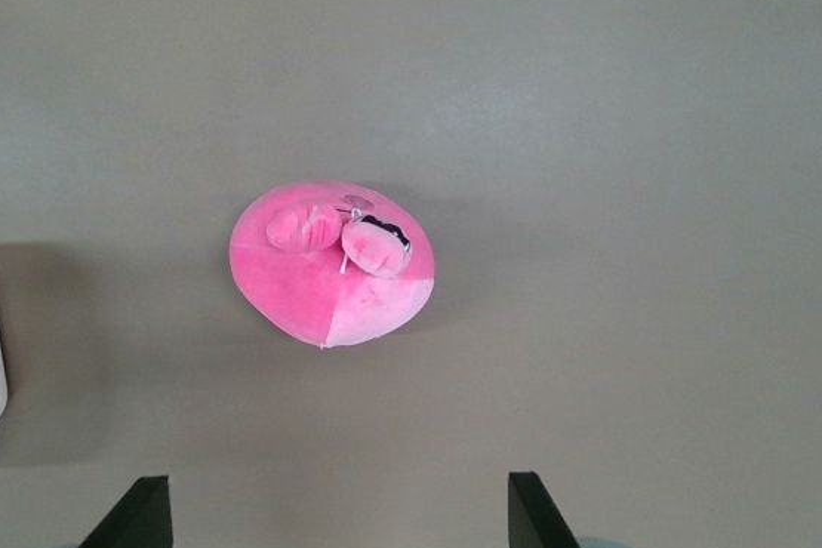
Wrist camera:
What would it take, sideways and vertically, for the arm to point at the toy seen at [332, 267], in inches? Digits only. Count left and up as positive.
[0.9, 1.3]
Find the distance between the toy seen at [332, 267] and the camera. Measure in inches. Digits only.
18.0
